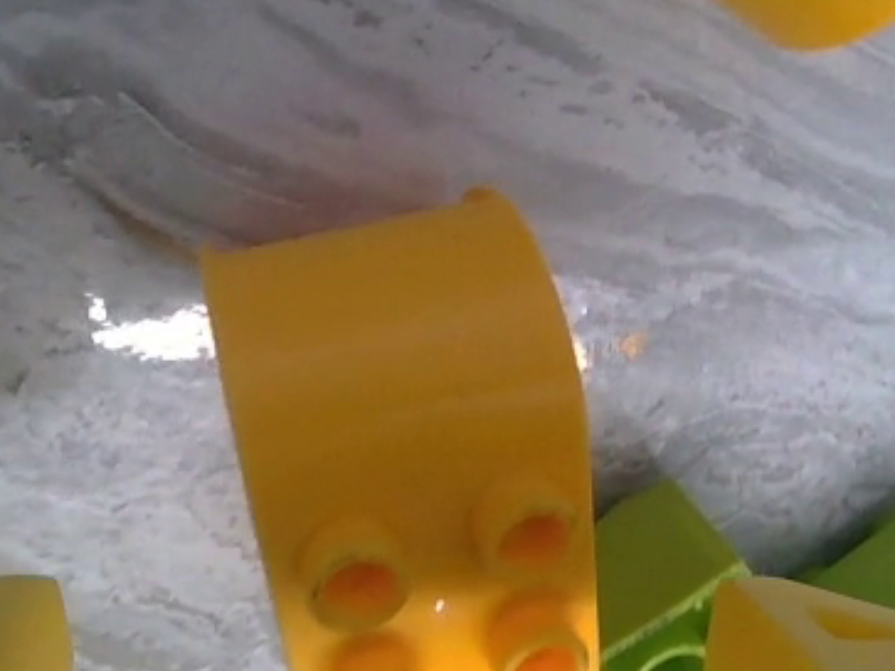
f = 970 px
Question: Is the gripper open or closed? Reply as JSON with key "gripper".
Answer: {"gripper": "open"}

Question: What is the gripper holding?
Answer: nothing

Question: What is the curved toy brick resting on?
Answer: a grey marbled surface

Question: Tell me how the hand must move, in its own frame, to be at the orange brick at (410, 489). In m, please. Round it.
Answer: Right by 0.00 meters, up by 0.02 meters, back by 0.00 meters.

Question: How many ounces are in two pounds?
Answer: 32 ounces

